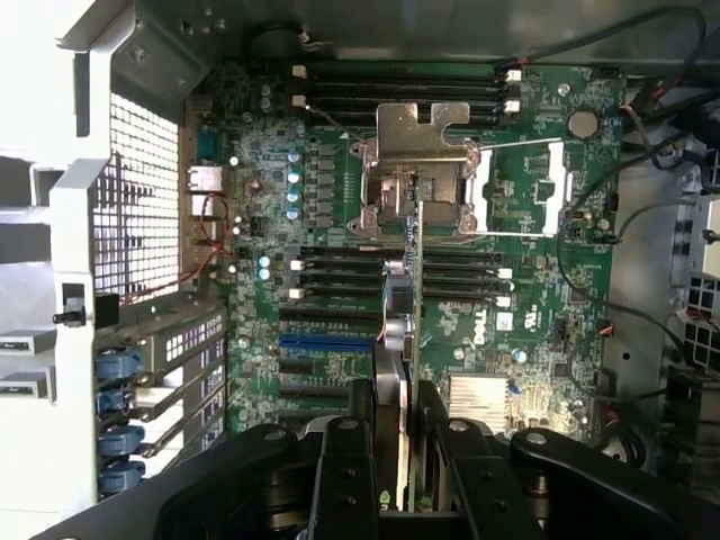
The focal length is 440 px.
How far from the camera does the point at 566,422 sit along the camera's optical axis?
330 millimetres

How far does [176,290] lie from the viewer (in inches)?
11.69

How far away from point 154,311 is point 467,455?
23.0 centimetres

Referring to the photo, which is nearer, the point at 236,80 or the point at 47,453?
the point at 236,80

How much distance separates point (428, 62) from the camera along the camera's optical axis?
313 millimetres

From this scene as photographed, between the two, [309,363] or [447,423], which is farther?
[309,363]

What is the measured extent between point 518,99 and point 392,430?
0.25 meters

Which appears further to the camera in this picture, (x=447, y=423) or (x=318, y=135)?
(x=318, y=135)

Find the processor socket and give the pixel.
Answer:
(417, 168)

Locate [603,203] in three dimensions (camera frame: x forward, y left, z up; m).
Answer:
(0.313, -0.174, 0.051)

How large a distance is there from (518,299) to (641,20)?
183 mm

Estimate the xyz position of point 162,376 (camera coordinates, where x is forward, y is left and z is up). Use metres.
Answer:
(0.244, 0.109, -0.056)

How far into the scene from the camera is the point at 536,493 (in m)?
0.10

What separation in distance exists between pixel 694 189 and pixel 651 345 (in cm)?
12.0

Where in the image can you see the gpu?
(408, 296)

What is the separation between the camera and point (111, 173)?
0.709 feet

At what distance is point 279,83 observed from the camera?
1.050 ft

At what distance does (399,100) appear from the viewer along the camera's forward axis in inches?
12.46

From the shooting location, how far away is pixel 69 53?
0.635 ft
